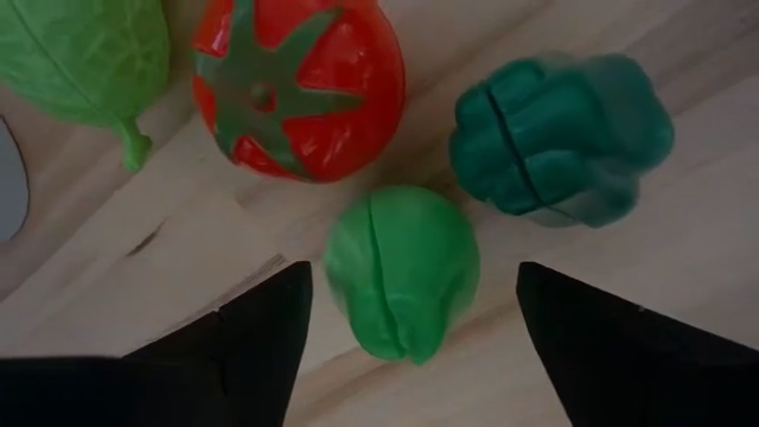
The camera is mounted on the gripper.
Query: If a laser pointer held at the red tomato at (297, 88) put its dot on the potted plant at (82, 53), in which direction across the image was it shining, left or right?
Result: left
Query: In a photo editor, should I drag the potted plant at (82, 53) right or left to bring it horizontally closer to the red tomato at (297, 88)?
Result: right
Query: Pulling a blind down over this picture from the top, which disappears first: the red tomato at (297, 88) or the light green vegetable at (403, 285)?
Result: the red tomato
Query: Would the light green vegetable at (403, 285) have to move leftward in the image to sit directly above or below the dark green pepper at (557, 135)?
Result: no
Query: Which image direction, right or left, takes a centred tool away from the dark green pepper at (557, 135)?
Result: left
